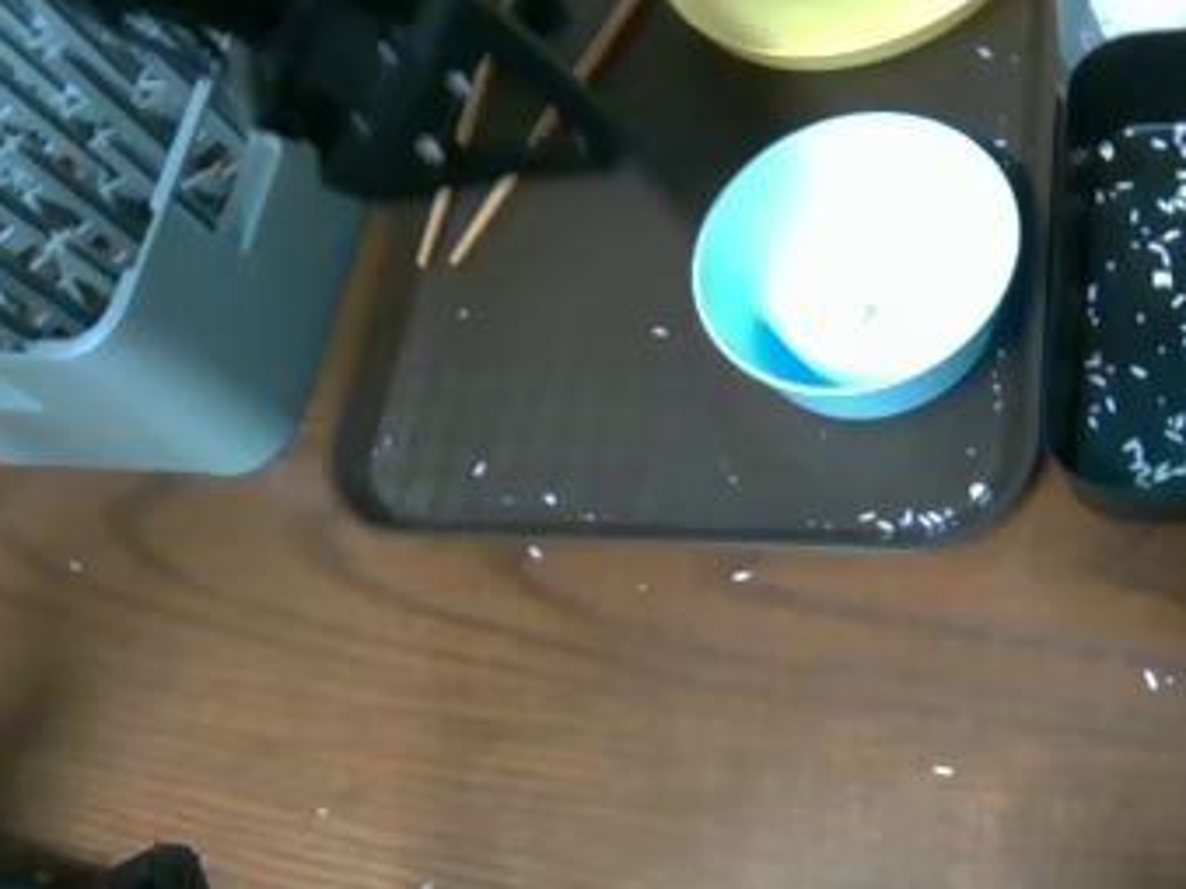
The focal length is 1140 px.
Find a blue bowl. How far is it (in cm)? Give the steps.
Position in the image: (858, 232)
Edges: (724, 190), (990, 323)
Size in the image = sqrt((990 - 724)^2 + (323 - 190)^2) = 297 px
Physical size ≈ 11.3 cm
Distance from the camera = focal length * physical size / size in the image = 1140 * 11.3 / 297 = 43.4 cm
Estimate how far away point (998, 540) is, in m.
0.402
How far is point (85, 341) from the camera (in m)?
0.429
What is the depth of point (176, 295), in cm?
45.2
